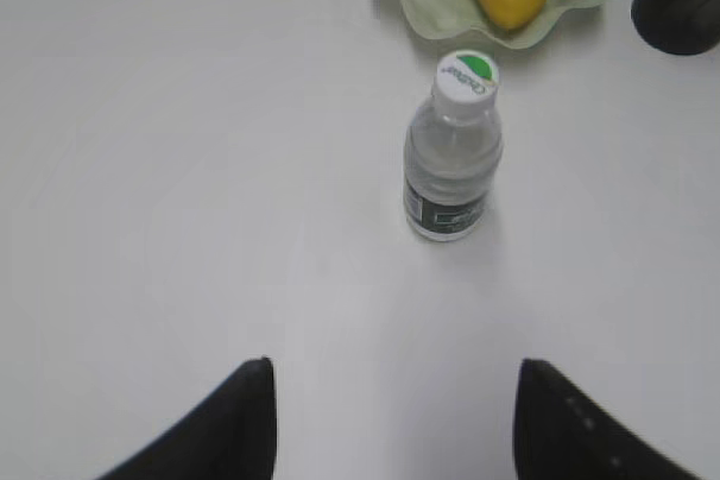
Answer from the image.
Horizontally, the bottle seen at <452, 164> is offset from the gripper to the right.
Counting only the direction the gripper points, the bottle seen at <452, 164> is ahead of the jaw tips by 22.3 centimeters.
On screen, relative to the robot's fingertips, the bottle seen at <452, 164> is higher.
